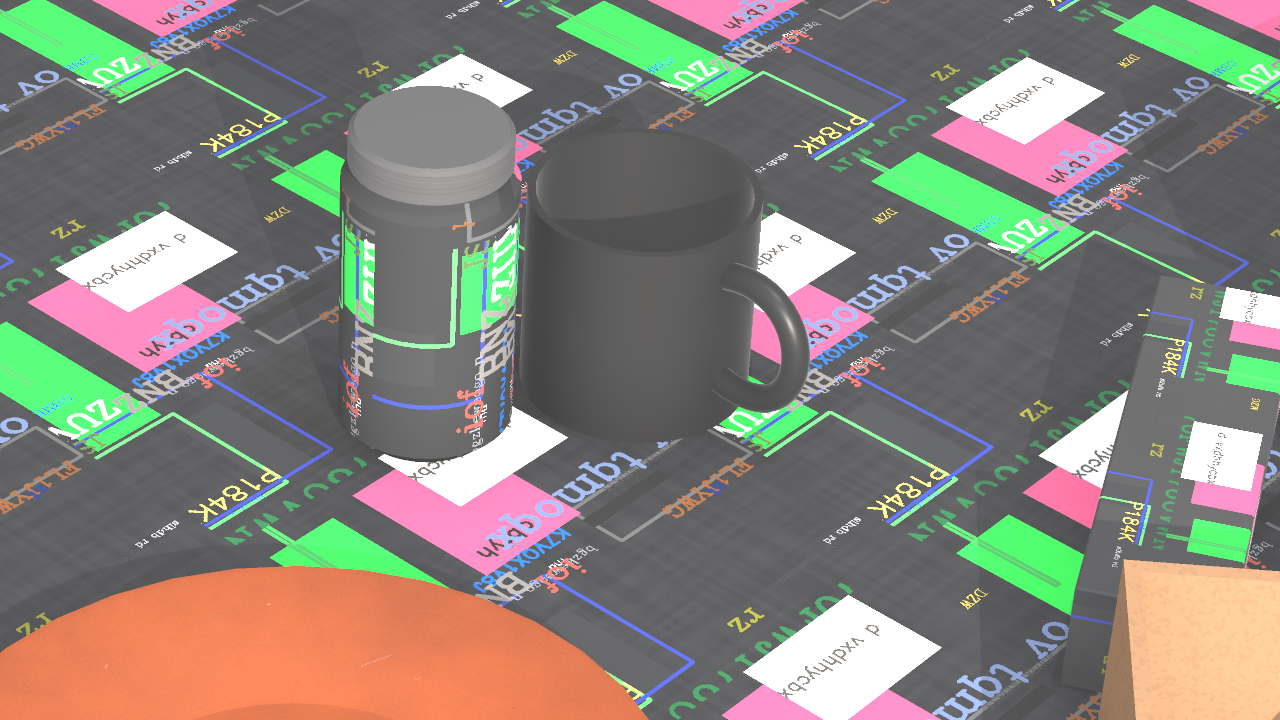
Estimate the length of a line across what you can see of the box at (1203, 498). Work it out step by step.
Physical span ≈ 5.1 cm
Edges: (1106, 473), (1256, 513)
Span in pixels = √((1256 − 1106)² + (513 − 473)²) = 155 px
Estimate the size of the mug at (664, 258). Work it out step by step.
Physical span ≈ 11.2 cm
Edges: (664, 130), (664, 441)
Span in pixels = 441 − 130 = 311 px
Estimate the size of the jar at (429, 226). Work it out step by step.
Physical span ≈ 12.9 cm
Edges: (425, 461), (432, 86)
Span in pixels = √((432 − 425)² + (461 − 86)²) = 375 px
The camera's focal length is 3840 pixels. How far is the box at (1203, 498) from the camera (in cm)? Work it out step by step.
Depth = focal length × physical span ÷ span in pixels = 3840 × 5.1 ÷ 155 = 126.3 cm
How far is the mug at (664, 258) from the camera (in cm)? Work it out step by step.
Depth = focal length × physical span ÷ span in pixels = 3840 × 11.2 ÷ 311 = 138.3 cm
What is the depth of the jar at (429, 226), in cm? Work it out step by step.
Depth = focal length × physical span ÷ span in pixels = 3840 × 12.9 ÷ 375 = 132.1 cm
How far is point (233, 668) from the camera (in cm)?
121.7
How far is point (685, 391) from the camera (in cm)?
133.2
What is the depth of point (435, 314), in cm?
128.2
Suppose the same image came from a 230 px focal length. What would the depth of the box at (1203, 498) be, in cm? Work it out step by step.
Depth = focal length × physical span ÷ span in pixels = 230 × 5.1 ÷ 155 = 7.6 cm
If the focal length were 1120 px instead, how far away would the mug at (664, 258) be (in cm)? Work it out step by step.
Depth = focal length × physical span ÷ span in pixels = 1120 × 11.2 ÷ 311 = 40.3 cm
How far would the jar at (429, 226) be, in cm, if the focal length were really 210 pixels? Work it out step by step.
Depth = focal length × physical span ÷ span in pixels = 210 × 12.9 ÷ 375 = 7.2 cm
